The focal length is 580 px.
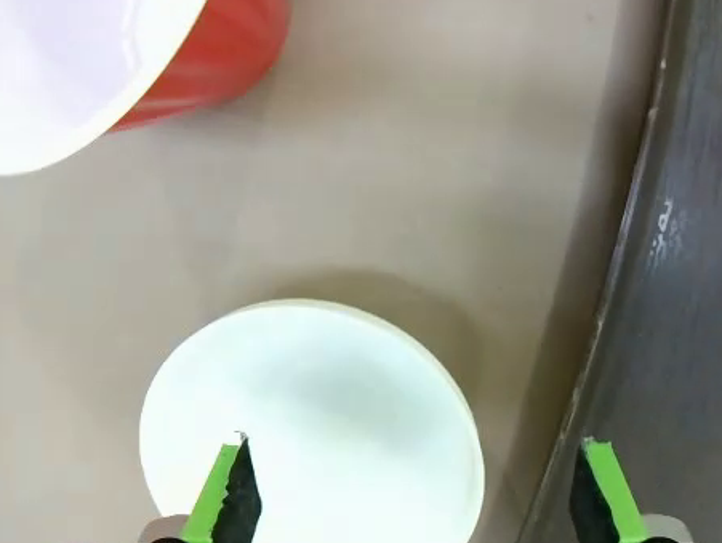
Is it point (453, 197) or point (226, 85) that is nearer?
point (226, 85)

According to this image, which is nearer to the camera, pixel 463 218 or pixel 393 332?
pixel 393 332

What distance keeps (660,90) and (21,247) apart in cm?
26.2

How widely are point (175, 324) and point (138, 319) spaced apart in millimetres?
17

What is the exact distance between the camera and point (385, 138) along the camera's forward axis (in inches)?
7.74

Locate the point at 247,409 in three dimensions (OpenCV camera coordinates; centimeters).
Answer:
(-3.5, 4.1, 16.9)

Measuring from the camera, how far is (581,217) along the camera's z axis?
19.2 cm

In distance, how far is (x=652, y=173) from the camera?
181mm

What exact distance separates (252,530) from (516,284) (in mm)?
125

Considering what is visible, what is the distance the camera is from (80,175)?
0.216m

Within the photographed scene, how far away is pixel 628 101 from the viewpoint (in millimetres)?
181

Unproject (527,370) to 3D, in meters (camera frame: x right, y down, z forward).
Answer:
(0.061, 0.037, 0.206)

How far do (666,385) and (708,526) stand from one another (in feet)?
0.258

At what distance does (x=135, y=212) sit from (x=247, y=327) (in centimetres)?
8.6

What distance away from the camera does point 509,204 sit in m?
0.195

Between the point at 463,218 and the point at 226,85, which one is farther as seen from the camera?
the point at 463,218

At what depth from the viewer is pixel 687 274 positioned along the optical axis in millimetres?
187

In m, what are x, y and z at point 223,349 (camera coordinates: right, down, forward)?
(-0.040, 0.023, 0.166)

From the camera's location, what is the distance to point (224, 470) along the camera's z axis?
0.118 m

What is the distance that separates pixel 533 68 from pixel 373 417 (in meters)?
0.126

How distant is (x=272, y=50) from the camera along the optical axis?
18.1cm
